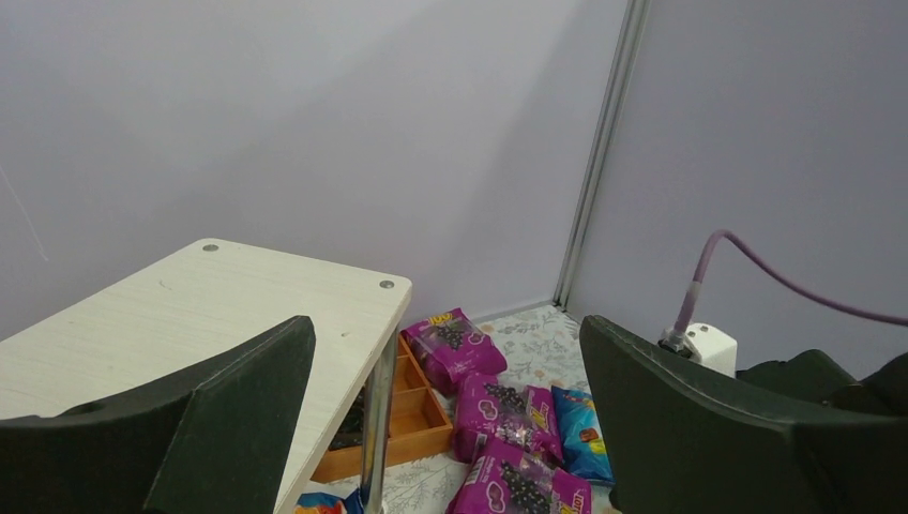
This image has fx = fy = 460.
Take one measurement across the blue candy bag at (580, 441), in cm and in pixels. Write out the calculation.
Actual span ≈ 14.4 cm
Opposite edges: (567, 389), (591, 480)
Apparent span = sqrt((591 - 567)^2 + (480 - 389)^2) = 94 px
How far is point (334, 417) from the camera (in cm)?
24.1
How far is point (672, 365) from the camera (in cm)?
9.7
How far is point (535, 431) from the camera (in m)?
0.65
